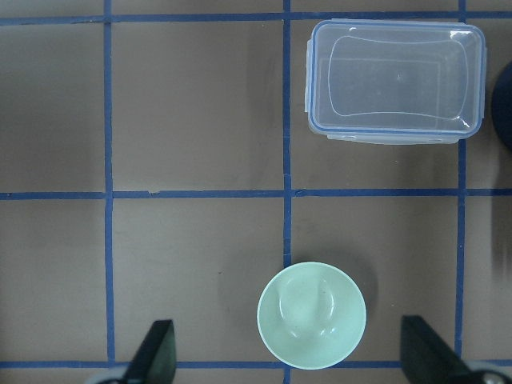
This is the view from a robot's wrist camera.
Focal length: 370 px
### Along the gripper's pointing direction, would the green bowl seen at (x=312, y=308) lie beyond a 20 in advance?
No

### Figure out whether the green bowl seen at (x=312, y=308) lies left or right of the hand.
right

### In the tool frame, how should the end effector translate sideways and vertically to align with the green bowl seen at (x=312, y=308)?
Right 2.4 in / down 5.4 in

